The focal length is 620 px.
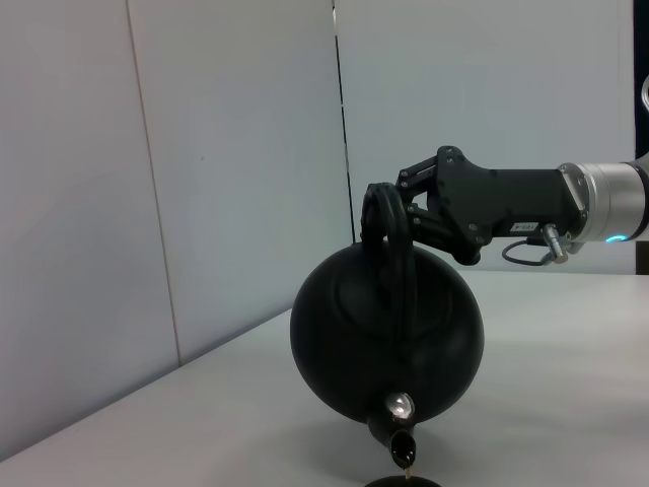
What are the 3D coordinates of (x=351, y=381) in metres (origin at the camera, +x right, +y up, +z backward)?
(0.020, -0.080, -0.363)

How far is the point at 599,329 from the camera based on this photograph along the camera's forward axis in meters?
0.624

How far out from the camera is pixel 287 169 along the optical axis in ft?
2.740

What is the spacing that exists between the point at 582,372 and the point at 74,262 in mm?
454

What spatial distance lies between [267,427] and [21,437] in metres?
0.211

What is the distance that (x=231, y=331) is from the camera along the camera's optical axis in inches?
29.30

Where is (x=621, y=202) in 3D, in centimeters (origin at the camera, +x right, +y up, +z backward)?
(19.2, 2.7, -39.4)

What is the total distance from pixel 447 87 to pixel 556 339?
417mm

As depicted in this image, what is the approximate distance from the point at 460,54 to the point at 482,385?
51.2 centimetres

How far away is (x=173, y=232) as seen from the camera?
66.2 centimetres

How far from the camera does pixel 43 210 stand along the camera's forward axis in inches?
21.08

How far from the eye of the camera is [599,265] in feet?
2.758

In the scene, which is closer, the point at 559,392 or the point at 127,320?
the point at 559,392

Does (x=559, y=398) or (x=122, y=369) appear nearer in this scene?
(x=559, y=398)

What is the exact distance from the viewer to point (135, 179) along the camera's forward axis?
0.617 meters

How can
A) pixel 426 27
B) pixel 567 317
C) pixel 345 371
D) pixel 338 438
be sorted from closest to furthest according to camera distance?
pixel 345 371, pixel 338 438, pixel 567 317, pixel 426 27

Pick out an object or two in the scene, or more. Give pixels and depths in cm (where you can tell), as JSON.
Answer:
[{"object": "teapot", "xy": [386, 329], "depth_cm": 36.0}, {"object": "spout", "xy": [402, 438], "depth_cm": 33.4}, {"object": "arched handle", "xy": [390, 228]}]

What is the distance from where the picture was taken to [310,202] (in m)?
0.886
